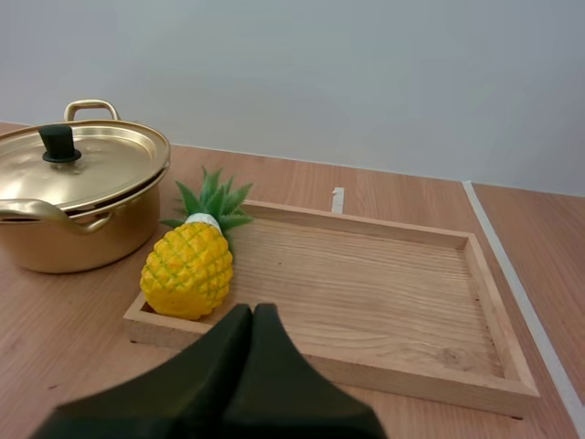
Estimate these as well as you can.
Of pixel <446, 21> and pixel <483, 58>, pixel <446, 21> is higher.
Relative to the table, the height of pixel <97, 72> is 0.090m.
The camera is 0.219m above the table.
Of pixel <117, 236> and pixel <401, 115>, pixel <401, 115> is higher.
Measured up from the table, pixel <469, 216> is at 0.000m.
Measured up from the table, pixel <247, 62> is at 0.119m.
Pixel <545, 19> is 0.189m above the table.
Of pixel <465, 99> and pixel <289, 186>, pixel <465, 99> is higher.
